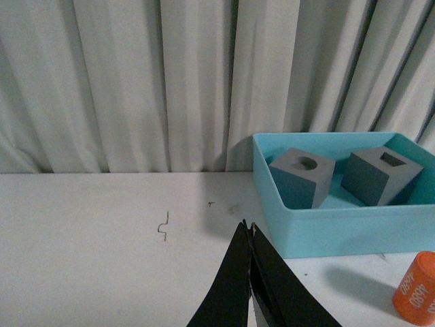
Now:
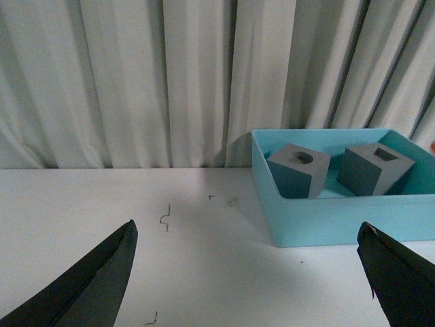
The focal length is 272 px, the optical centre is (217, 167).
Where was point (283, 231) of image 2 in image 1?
[287, 242]
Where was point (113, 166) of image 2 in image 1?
[109, 170]
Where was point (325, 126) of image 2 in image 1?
[329, 129]
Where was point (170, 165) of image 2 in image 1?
[169, 170]
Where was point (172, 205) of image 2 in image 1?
[171, 212]
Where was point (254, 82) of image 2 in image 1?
[256, 85]
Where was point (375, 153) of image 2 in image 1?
[381, 158]
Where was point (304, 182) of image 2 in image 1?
[308, 190]
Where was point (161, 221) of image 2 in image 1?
[159, 230]
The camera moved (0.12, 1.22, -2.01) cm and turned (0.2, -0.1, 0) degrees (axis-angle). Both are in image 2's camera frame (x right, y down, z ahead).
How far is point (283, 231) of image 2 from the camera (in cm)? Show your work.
Match in image 1: (287, 242)
Lens distortion: small
With the camera's turn undone = (287, 242) rotated by (-0.2, 0.1, 0) degrees = (288, 243)
Disparity in y = 243 - 231 = 12 px
Pixels from centre = 243 - 167 = 76 px
Depth = (focal length * move down - pixels from centre * move ahead) / disparity = (272 * 1.22 - 76 * (-2.01)) / 12 = (331.84 - (-152.76)) / 12 = 484.6 / 12 = 40.4 cm
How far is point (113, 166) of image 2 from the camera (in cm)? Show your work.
Match in image 1: (109, 170)
Lens distortion: small
With the camera's turn undone = (109, 170) rotated by (-0.2, 0.1, 0) degrees = (110, 171)
Disparity in y = 171 - 166 = 5 px, too small to triangulate
Depth by eye: about 62.3 cm
